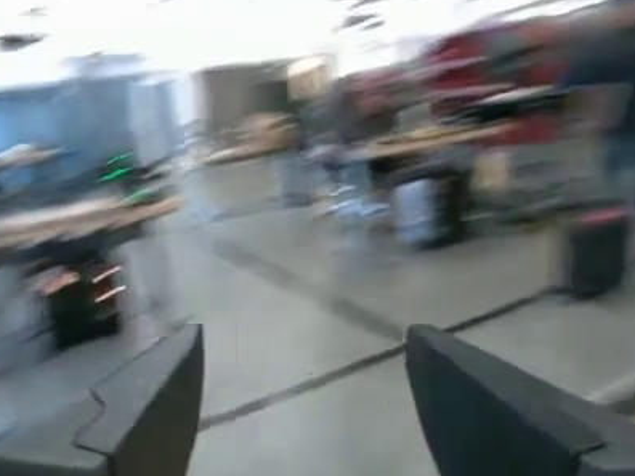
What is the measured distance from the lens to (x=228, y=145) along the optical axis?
4142 millimetres

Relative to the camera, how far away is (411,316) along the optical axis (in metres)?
2.96

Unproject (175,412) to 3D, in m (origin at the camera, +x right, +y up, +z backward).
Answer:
(-0.021, -0.026, -0.074)

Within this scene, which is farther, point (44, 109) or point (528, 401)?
point (44, 109)

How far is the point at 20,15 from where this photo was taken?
3.27 m

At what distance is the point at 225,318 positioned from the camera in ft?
10.21

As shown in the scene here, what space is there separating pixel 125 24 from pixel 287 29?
1242mm

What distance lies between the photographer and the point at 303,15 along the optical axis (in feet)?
13.65

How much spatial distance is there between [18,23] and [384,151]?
8.817 ft

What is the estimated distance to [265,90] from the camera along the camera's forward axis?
4.21 m

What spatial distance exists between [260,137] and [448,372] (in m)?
4.27

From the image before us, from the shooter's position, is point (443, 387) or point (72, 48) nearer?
point (443, 387)

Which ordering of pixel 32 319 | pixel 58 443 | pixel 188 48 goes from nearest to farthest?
pixel 58 443, pixel 32 319, pixel 188 48

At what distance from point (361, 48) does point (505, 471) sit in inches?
180.94

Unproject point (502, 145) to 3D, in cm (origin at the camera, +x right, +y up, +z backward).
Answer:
(137.6, 69.3, -407.5)

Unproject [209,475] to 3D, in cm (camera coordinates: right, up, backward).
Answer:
(-39.4, -86.5, -182.5)

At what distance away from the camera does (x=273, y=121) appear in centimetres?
426.5

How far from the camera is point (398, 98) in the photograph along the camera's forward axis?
416.1 centimetres

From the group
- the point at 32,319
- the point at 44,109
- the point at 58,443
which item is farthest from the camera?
the point at 44,109

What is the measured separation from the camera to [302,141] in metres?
4.33

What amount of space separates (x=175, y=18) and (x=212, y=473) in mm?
3209

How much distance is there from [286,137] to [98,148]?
1.50 metres

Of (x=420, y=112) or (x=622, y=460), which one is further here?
(x=420, y=112)
